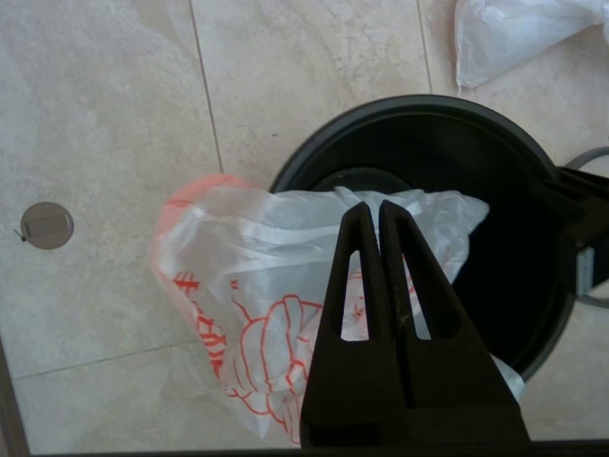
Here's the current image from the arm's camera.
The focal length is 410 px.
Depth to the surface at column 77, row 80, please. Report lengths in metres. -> 0.54
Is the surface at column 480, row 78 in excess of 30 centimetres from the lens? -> Yes.
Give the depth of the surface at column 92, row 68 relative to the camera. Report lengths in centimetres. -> 54
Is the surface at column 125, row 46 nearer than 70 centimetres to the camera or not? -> Yes.
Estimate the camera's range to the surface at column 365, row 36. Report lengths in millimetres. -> 561
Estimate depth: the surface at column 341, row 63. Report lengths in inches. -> 22
